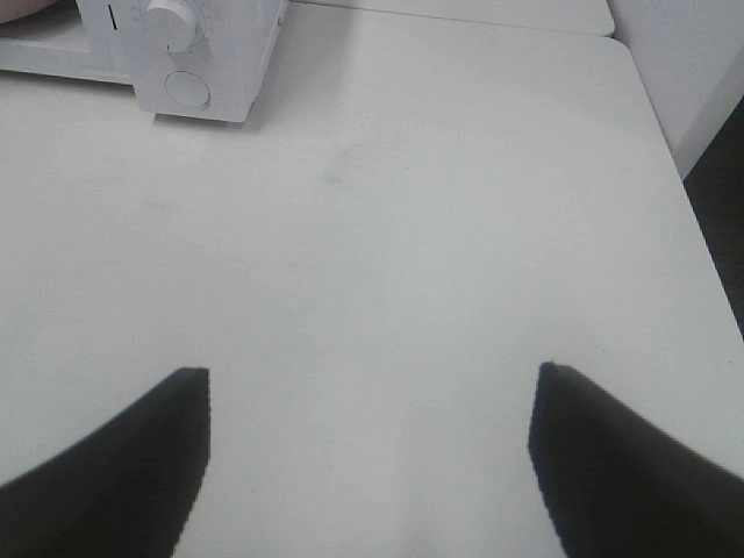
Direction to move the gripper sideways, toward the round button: left.
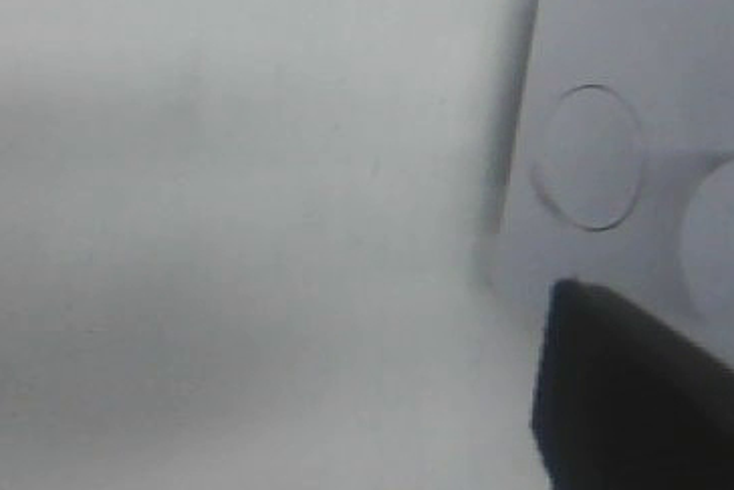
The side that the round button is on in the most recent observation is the right.
